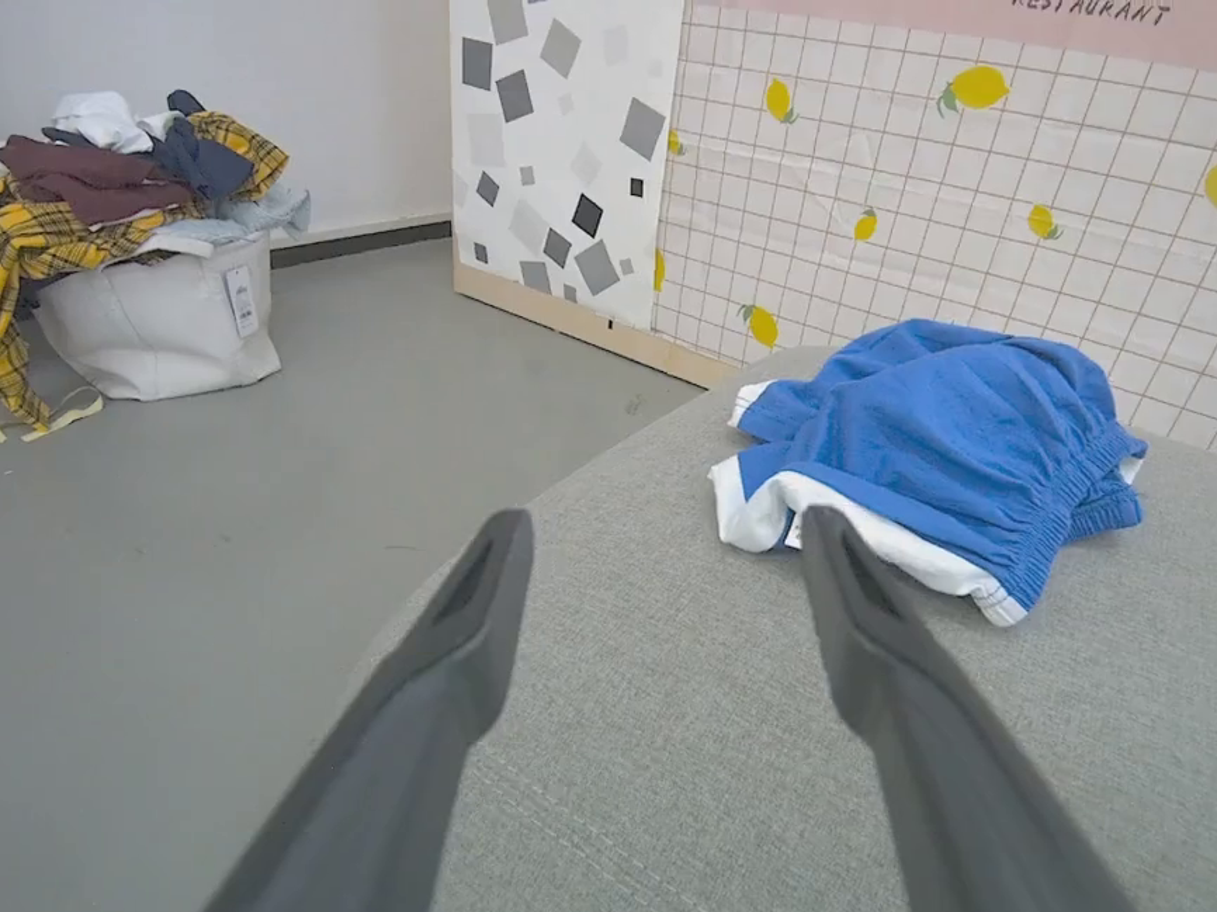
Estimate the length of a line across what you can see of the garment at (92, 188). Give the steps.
True size ≈ 10.3 cm
Edge pixels: (86, 224), (100, 149)
Size in the image = √((100 − 86)² + (224 − 149)²) = 76 px
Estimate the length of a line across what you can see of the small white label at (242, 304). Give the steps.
True size ≈ 10.9 cm
Edge pixels: (236, 267), (247, 335)
Size in the image = √((247 − 236)² + (335 − 267)²) = 69 px
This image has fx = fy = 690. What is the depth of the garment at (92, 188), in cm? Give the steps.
Depth = focal length × true size ÷ size in the image = 690 × 10.3 ÷ 76 = 93.5 cm
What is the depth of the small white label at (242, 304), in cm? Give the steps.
Depth = focal length × true size ÷ size in the image = 690 × 10.9 ÷ 69 = 109.0 cm
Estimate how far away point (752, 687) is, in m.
0.273
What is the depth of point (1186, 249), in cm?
81.3
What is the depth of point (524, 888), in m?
0.217
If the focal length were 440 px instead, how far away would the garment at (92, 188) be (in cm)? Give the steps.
Depth = focal length × true size ÷ size in the image = 440 × 10.3 ÷ 76 = 59.6 cm
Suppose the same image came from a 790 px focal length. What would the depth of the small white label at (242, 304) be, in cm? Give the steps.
Depth = focal length × true size ÷ size in the image = 790 × 10.9 ÷ 69 = 124.8 cm
